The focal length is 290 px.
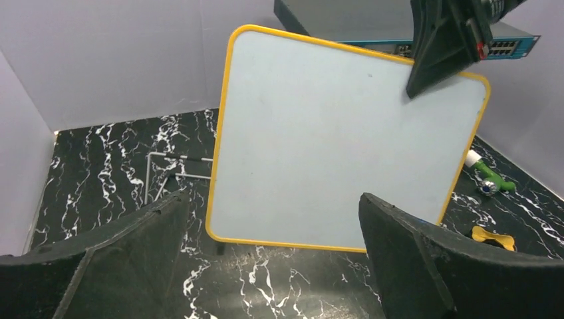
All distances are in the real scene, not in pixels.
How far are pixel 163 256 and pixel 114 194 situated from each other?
55.7cm

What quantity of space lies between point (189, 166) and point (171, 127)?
159 mm

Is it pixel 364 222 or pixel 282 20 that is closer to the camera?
pixel 364 222

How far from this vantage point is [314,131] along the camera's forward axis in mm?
364

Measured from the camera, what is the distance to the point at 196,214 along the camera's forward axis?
0.573m

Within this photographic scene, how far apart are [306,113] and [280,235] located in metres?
0.175

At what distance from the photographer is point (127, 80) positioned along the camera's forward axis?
70.3 centimetres

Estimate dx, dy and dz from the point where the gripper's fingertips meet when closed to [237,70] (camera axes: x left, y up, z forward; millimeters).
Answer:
(42, 123, 179)

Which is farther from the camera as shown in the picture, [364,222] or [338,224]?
[338,224]

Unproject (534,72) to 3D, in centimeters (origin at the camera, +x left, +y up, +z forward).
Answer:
(-65.7, 22.9, 72.5)

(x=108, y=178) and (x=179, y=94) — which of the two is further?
(x=179, y=94)

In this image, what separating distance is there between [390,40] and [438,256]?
0.482 meters

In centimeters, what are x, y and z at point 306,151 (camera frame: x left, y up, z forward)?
(-3.8, 1.4, 37.1)

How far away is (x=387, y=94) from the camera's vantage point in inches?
14.23

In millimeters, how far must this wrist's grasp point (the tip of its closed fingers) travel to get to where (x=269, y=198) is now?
239

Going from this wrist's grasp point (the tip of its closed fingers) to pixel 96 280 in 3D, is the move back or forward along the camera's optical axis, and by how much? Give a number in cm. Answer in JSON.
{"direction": "back", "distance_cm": 7.5}

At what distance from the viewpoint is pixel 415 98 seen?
369mm

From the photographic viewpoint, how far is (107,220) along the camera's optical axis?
1.798 ft

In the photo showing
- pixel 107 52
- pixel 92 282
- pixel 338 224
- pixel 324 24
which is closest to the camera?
pixel 92 282

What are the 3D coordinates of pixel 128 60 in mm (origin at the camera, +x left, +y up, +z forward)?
(351, 240, 673)

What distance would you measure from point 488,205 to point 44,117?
1073 millimetres

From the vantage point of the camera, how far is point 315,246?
1.375 ft

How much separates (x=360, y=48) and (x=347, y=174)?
0.520ft

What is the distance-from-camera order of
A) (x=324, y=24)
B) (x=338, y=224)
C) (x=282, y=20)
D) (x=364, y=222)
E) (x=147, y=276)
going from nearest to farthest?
(x=147, y=276) → (x=364, y=222) → (x=338, y=224) → (x=324, y=24) → (x=282, y=20)

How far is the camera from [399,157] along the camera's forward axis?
38.9 cm

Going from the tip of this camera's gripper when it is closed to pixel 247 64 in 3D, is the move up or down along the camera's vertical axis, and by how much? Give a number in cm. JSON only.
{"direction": "up", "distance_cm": 13.0}

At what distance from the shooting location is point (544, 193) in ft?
2.262
